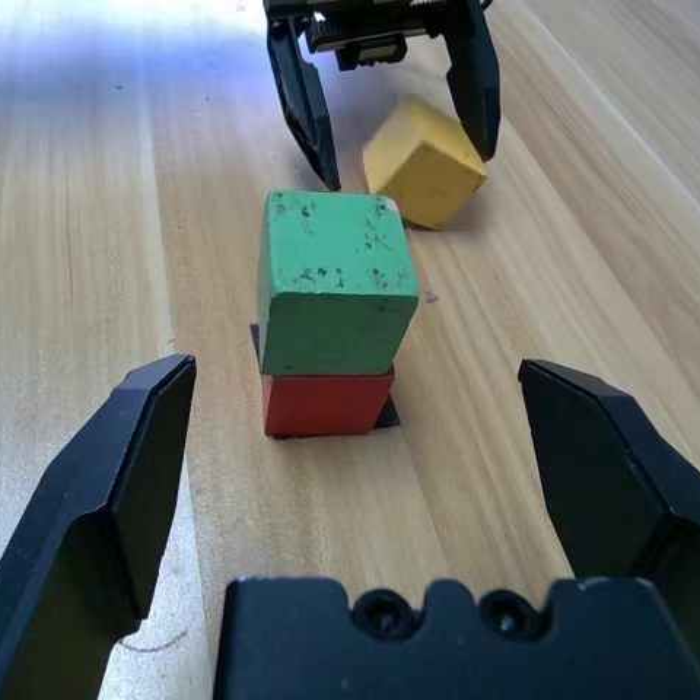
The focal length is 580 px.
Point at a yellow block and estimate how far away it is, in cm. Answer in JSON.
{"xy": [423, 161], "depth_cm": 25.5}
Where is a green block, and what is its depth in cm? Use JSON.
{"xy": [339, 285], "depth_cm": 15.1}
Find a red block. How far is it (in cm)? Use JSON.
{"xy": [304, 404], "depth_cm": 19.4}
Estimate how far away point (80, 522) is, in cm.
7.6
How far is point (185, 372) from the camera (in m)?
0.116
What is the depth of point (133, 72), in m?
0.336
